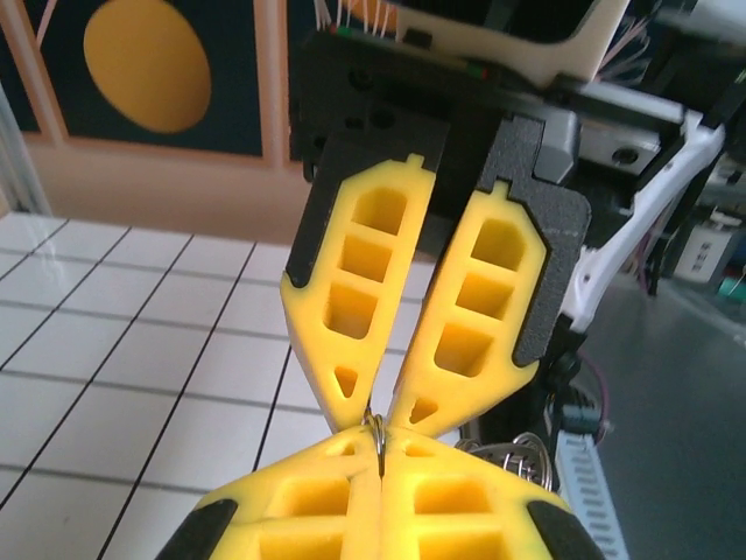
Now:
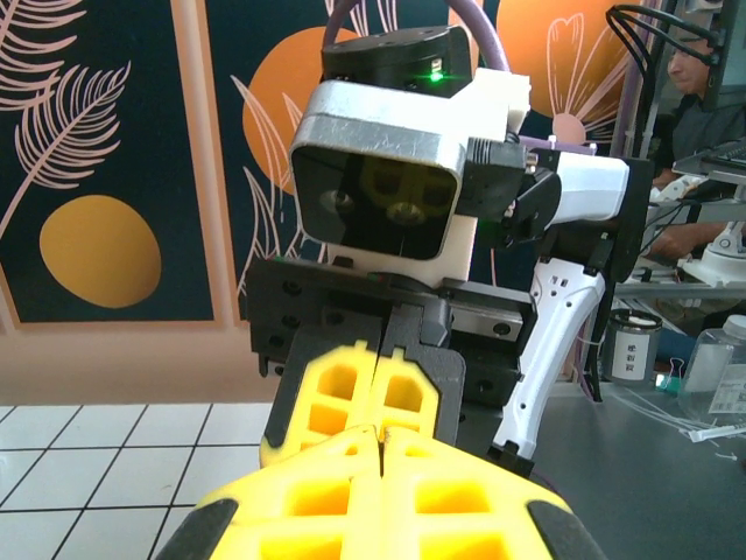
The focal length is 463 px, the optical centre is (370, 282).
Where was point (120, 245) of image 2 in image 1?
[168, 60]
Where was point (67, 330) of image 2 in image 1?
[114, 150]
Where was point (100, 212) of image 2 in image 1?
[147, 17]
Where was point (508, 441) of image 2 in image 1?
[562, 314]
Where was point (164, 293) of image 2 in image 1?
[213, 121]
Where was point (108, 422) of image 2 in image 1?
[155, 248]
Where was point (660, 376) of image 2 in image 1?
[726, 281]
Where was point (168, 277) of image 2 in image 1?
[218, 103]
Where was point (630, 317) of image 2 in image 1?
[713, 213]
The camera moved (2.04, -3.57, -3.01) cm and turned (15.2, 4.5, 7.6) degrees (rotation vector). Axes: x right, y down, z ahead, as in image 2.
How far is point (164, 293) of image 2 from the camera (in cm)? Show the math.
Match in image 1: (213, 121)
Lens distortion: small
With the camera's turn undone = (213, 121) rotated by (-15.2, -4.5, -7.6) degrees = (168, 270)
Shift in y = 270 - 293 = -23 px
Pixels from centre = 270 - 282 = -12 px
Depth = (focal length × move down - pixels from centre × move ahead) / shift = (463 × (-3.57) - (-12) × (-3.01)) / (-23) = (-1652.91 - 36.12) / (-23) = -1689.03 / (-23) = 73.4 cm
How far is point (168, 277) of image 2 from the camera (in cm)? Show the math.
Match in image 1: (218, 103)
Lens distortion: small
With the camera's turn undone = (218, 103) rotated by (-15.2, -4.5, -7.6) degrees = (173, 253)
Shift in y = 253 - 277 = -24 px
Pixels from centre = 253 - 282 = -29 px
Depth = (focal length × move down - pixels from centre × move ahead) / shift = (463 × (-3.57) - (-29) × (-3.01)) / (-24) = (-1652.91 - 87.29) / (-24) = -1740.2 / (-24) = 72.5 cm
